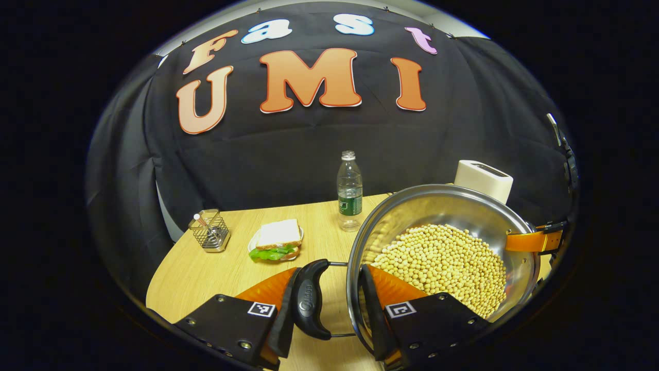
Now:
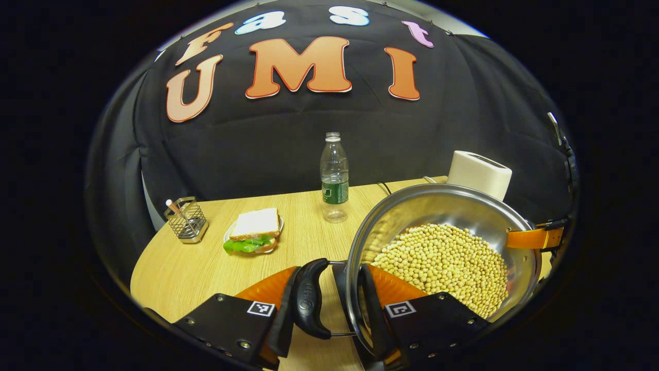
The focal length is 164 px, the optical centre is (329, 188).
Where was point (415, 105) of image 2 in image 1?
[422, 115]
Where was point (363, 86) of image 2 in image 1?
[372, 98]
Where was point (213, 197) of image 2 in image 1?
[231, 207]
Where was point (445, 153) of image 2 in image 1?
[451, 163]
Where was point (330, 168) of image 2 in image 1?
[345, 183]
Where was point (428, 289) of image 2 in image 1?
[427, 290]
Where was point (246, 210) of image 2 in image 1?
[267, 221]
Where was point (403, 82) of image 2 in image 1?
[410, 93]
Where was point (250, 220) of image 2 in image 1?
[273, 230]
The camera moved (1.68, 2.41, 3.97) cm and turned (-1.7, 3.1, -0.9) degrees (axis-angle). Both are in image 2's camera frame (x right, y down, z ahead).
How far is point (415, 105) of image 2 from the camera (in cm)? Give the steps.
Same point in image 1: (422, 115)
Lens distortion: too large to triangulate
Depth by eye ≈ 47.7 cm
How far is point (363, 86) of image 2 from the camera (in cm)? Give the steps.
Same point in image 1: (372, 98)
Lens distortion: too large to triangulate
Depth by eye ≈ 43.3 cm
